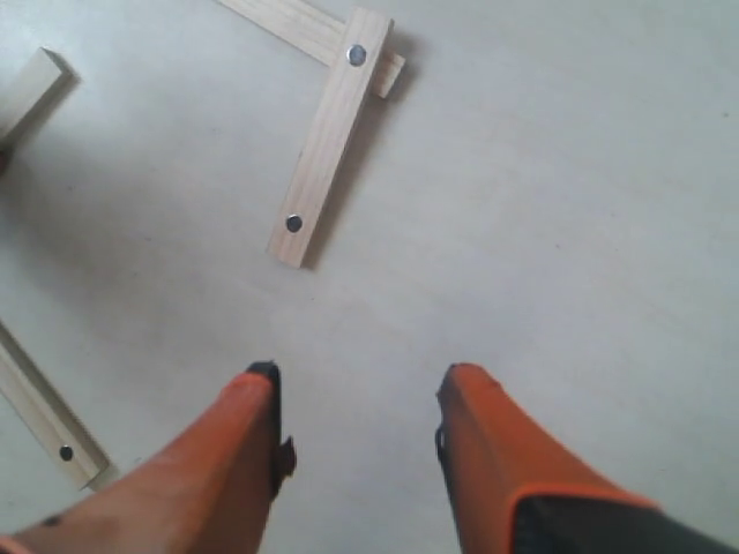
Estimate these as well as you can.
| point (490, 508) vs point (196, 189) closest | Point (490, 508). |
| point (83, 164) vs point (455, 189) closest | Point (455, 189). |
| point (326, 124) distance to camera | 0.24 m. |
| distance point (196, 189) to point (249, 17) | 0.08 m. |
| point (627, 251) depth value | 0.23 m. |
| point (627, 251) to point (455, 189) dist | 0.07 m. |
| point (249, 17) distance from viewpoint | 0.25 m. |
